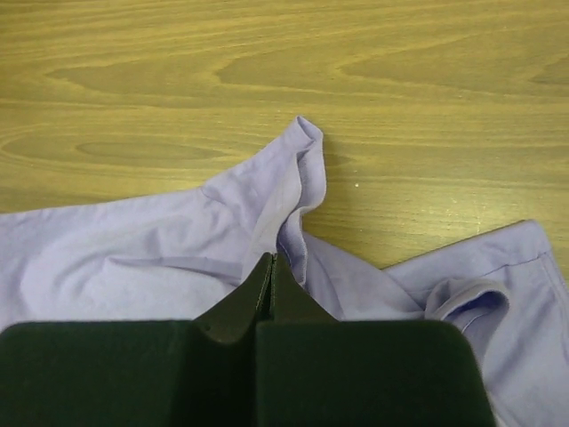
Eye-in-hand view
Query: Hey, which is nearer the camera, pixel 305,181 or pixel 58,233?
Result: pixel 305,181
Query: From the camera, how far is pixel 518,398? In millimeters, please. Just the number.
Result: 218
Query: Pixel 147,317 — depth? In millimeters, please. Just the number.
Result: 271
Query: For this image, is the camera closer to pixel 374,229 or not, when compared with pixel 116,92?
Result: Yes.
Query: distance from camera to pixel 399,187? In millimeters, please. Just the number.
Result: 257
